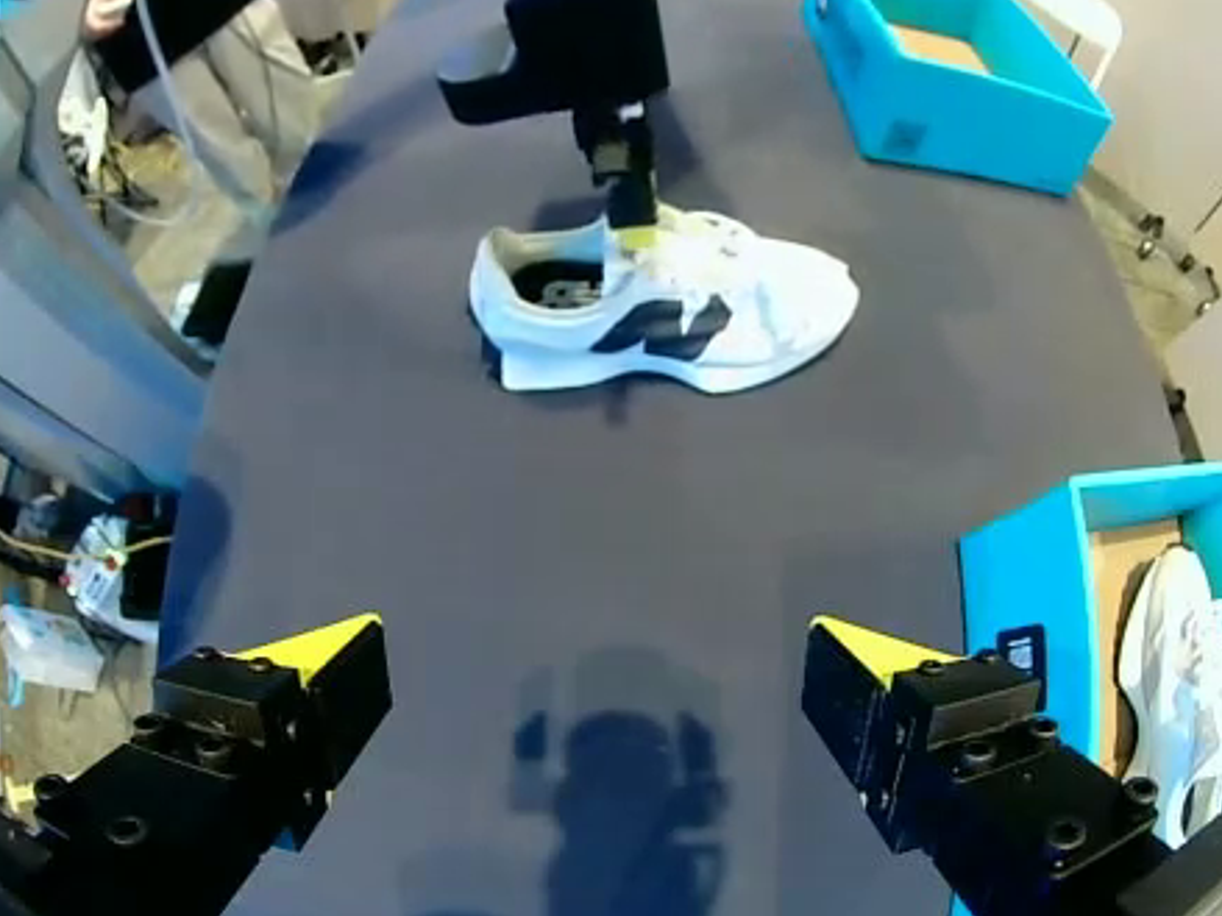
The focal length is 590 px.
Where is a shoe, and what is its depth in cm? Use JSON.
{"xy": [722, 307], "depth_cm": 39.2}
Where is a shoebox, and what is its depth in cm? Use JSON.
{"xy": [953, 79], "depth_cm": 42.6}
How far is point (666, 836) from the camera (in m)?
0.310
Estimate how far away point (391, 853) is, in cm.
30.6
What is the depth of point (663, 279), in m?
0.367
